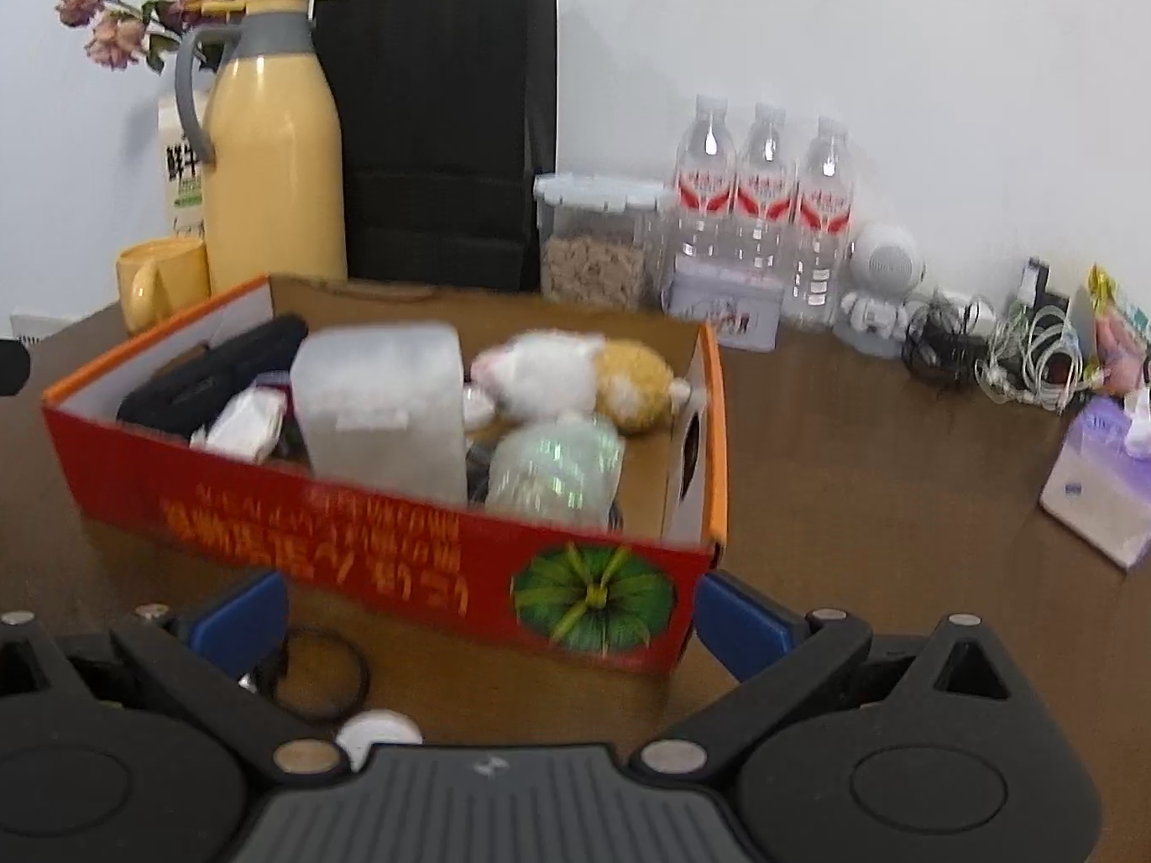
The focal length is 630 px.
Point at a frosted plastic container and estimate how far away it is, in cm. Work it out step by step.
Location: (384, 409)
Edges: (297, 421), (462, 413)
Span in pixels = sqrt((462 - 297)^2 + (421 - 413)^2) = 165 px
True span ≈ 6.4 cm
Depth = focal length * true span / span in pixels = 630 * 6.4 / 165 = 24.4 cm
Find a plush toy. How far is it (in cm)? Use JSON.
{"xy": [577, 371], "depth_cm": 29.0}
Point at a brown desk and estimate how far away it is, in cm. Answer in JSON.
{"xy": [871, 493], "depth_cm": 33.5}
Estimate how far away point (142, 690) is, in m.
0.073
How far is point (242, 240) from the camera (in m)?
0.512
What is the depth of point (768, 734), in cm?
6.1
